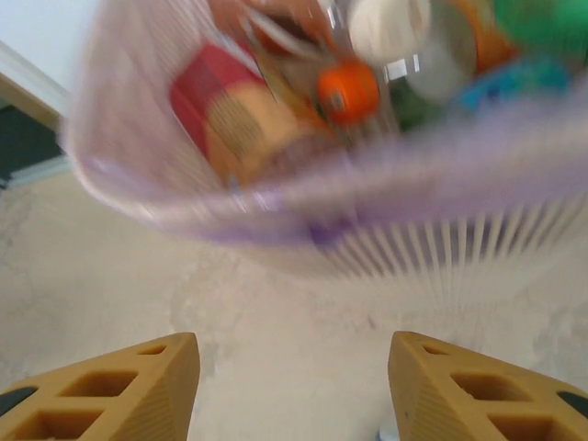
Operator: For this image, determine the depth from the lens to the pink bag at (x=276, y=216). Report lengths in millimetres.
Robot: ~99 millimetres
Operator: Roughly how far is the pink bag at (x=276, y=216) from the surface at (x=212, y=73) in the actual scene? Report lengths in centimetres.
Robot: ~10.8 centimetres
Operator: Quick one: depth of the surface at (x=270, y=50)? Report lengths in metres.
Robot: ~0.204 metres
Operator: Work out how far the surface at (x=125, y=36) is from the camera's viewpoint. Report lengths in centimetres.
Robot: ~19.5 centimetres
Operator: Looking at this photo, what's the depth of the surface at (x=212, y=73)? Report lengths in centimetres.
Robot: ~17.5 centimetres
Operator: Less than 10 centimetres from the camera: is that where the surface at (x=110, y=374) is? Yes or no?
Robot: Yes
